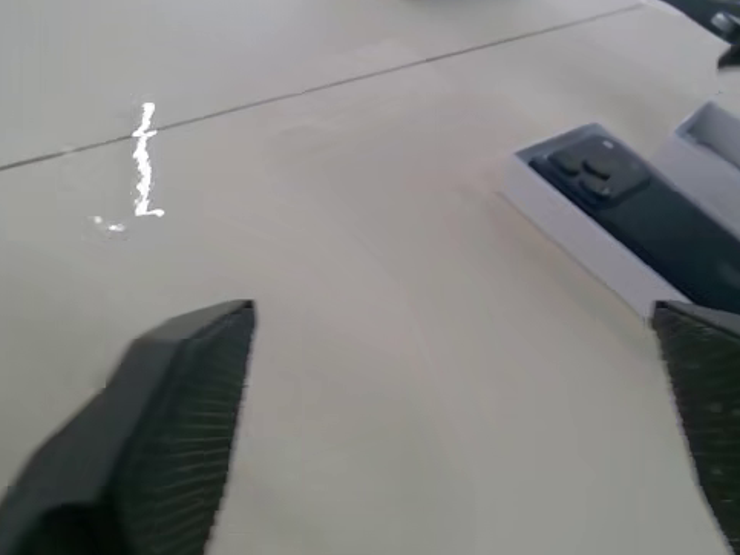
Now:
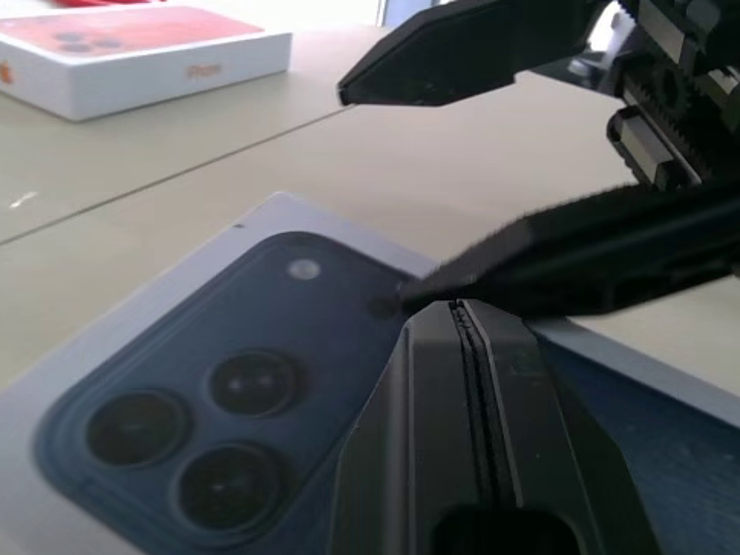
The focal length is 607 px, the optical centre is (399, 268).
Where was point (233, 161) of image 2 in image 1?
[497, 49]
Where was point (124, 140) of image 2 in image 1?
[431, 16]
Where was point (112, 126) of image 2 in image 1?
[422, 4]
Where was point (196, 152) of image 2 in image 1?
[475, 36]
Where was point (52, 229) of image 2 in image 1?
[414, 67]
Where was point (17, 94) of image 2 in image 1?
out of view
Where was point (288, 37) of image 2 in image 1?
out of view
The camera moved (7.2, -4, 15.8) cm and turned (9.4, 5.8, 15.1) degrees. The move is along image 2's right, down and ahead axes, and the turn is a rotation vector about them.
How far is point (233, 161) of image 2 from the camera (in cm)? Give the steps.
In image 1: (497, 49)
Lens distortion: small
Corrected for the turn = (497, 49) rotated by (-9.4, -5.8, -15.1) degrees = (388, 147)
Disparity in x = 388 - 233 = 155 px
Pixels from centre = 388 - 399 = -11 px
Depth = (focal length · move right - pixels from centre · move ahead) / disparity = (607 · 7.2 - (-11) · 15.8) / 155 = (4370.4 - (-173.8)) / 155 = 4544.2 / 155 = 29.3 cm
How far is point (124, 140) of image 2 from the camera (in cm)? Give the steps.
In image 1: (431, 16)
Lens distortion: small
Corrected for the turn = (431, 16) rotated by (-9.4, -5.8, -15.1) degrees = (319, 133)
Disparity in x = 319 - 124 = 195 px
Pixels from centre = 319 - 399 = -80 px
Depth = (focal length · move right - pixels from centre · move ahead) / disparity = (607 · 7.2 - (-80) · 15.8) / 195 = (4370.4 - (-1264)) / 195 = 5634.4 / 195 = 28.9 cm
